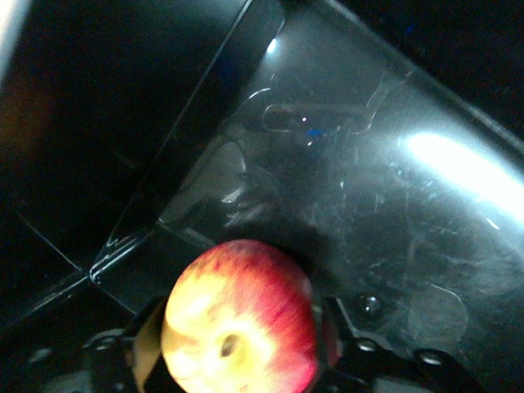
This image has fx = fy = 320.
Query: Tell the distance of the fingers tips to the apple seen at (x=241, y=314). In centimeters, please. Number only.
Result: 4.2
